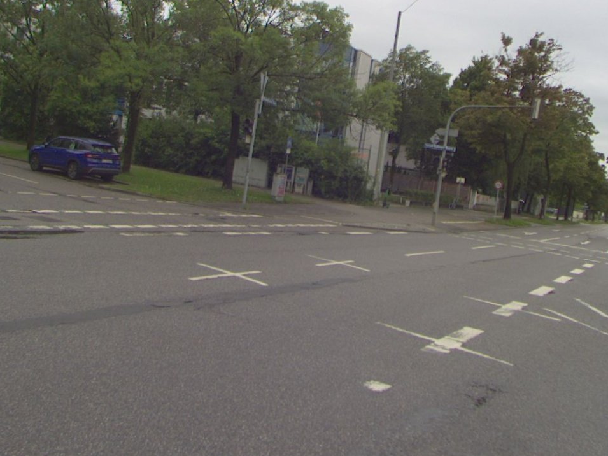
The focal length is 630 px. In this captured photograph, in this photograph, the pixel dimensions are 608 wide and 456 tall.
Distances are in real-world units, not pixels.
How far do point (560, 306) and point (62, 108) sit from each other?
138ft

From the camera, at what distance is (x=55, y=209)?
46.2 ft

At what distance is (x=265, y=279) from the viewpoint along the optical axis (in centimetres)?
893

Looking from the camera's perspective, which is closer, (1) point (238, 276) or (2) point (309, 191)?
(1) point (238, 276)

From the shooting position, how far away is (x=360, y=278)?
10463 millimetres

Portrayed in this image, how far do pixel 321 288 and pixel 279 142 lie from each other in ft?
83.7

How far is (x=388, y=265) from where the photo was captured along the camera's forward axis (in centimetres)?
1269

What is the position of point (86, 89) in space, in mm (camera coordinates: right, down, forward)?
(-15959, -9799, 45699)

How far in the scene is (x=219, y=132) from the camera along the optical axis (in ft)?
131

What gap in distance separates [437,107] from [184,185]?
2505 cm

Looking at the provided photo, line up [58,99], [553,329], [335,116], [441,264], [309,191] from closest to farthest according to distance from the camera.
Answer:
[553,329], [441,264], [335,116], [309,191], [58,99]

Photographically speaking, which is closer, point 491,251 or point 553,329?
point 553,329

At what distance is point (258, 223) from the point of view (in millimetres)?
18134

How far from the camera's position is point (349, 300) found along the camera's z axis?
27.1 ft

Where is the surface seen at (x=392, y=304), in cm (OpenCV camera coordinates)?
(119, 98, 849)

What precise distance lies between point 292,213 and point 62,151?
390 inches

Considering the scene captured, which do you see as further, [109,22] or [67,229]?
[109,22]

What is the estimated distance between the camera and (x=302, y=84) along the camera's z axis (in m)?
27.1

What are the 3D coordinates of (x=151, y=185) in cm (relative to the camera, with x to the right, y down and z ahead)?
(-636, -175, 2625)

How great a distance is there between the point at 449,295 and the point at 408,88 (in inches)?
1599

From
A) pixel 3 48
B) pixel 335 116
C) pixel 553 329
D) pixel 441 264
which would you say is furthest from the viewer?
pixel 3 48

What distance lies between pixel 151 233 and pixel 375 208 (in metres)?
23.8

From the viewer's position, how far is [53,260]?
26.8ft
